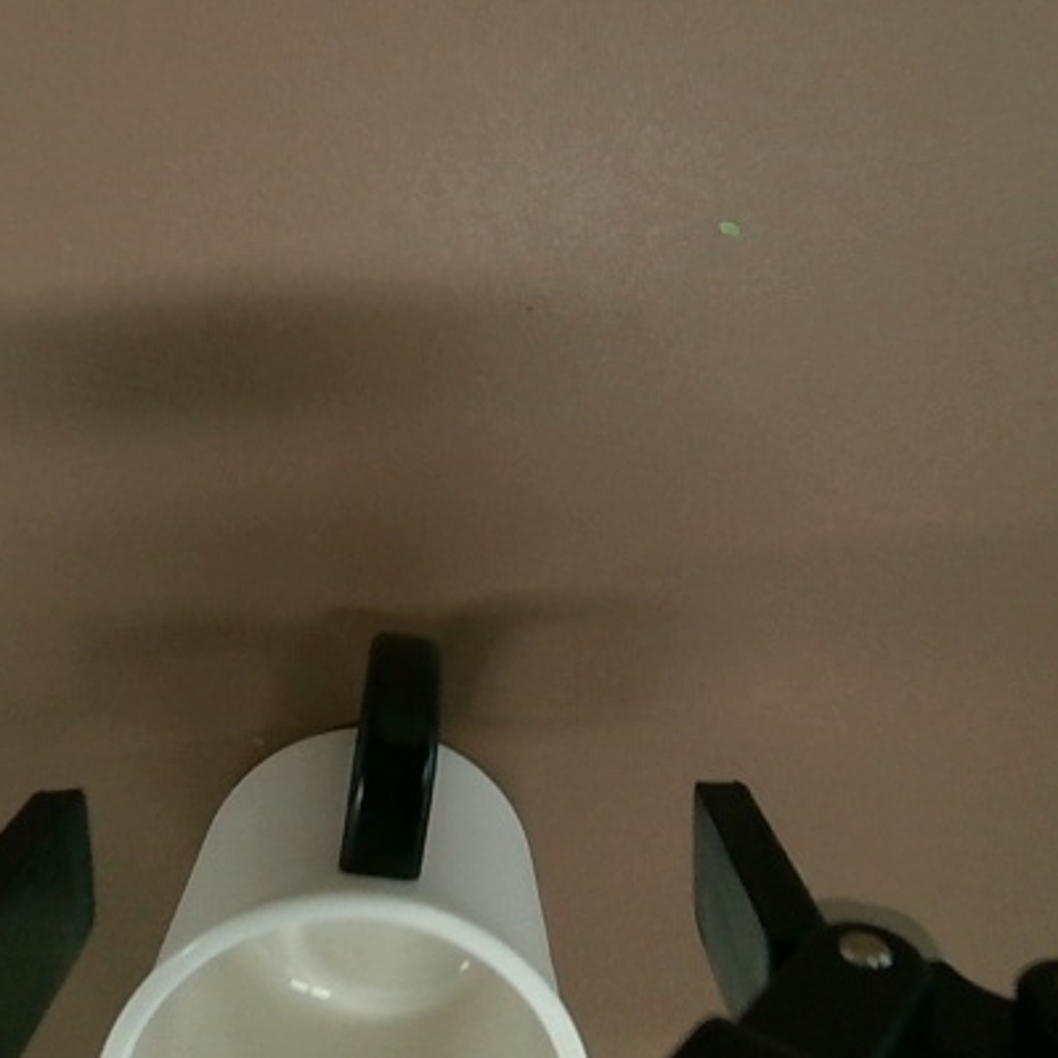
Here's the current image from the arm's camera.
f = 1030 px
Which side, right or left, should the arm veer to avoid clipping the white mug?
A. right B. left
A. right
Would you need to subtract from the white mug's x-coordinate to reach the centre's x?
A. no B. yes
A. no
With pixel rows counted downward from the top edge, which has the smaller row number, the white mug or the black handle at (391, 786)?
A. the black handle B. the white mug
A. the black handle
